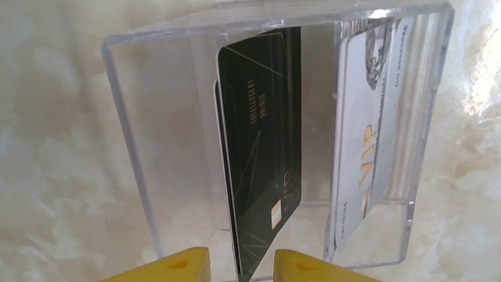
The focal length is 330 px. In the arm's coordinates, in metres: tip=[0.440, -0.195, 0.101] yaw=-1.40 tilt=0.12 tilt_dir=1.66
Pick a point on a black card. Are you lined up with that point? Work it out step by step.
Black card: pixel (258, 86)
Spot straight below the gripper: (250, 212)
Gap right in the image ≈ 0.000 m
Gap up in the image ≈ 0.041 m
Image right, in the arm's axes = (cos(yaw), sin(yaw)) = (cos(-1.40), sin(-1.40)) = (0.170, -0.985)
Image up, in the arm's axes = (-sin(yaw), cos(yaw)) = (0.985, 0.170)
Move = gap right × image right + gap up × image up = 0.000 × (0.170, -0.985) + 0.041 × (0.985, 0.170) = (0.040, 0.007) m
Goal = tip + move = (0.440, -0.195) + (0.040, 0.007) = (0.480, -0.188) m
Distance to move = √(0.040² + 0.007²) = 0.041 m
Lined up (within 0.02 m)? 0.041 ≥ 0.02, so no
